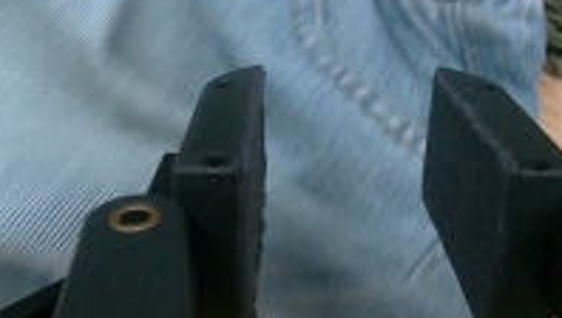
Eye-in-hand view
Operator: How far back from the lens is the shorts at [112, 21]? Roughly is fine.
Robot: I'd estimate 0.19 m.
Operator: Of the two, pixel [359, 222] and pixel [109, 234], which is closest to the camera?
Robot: The nearer one is pixel [109, 234].
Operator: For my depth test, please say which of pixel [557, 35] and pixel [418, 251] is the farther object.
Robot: Pixel [557, 35].
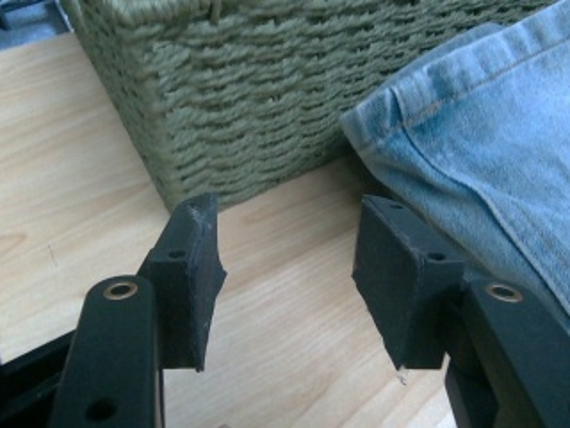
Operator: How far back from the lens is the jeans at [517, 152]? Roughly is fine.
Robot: I'd estimate 0.16 m.
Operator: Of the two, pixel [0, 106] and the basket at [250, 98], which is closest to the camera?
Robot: The nearer one is the basket at [250, 98].
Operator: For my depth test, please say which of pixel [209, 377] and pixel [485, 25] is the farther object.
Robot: Pixel [485, 25].
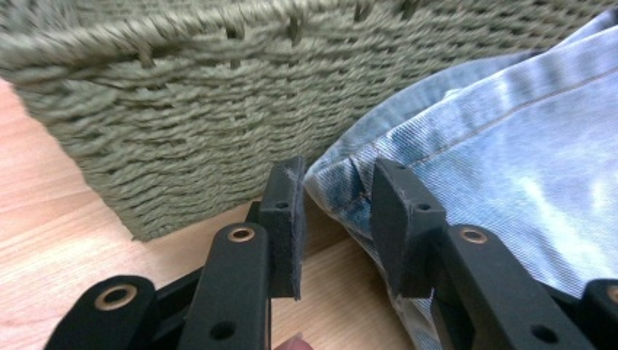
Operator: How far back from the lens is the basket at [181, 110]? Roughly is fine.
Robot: I'd estimate 0.11 m.
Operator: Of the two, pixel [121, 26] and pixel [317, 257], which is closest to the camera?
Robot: The nearer one is pixel [121, 26].
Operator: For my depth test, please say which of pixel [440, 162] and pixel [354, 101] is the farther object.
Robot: Pixel [354, 101].
